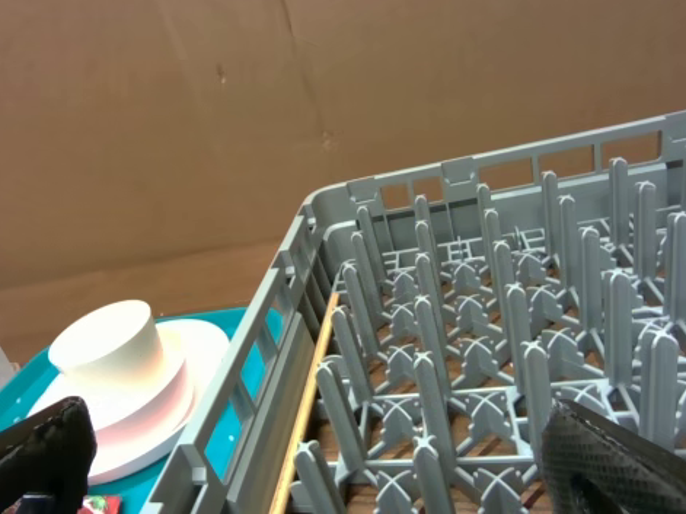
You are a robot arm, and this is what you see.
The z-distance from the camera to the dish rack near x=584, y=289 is 32 centimetres.
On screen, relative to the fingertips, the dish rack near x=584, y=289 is higher.
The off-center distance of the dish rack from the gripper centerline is 18 centimetres right.
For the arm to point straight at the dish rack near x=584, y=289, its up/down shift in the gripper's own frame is 9 centimetres down.
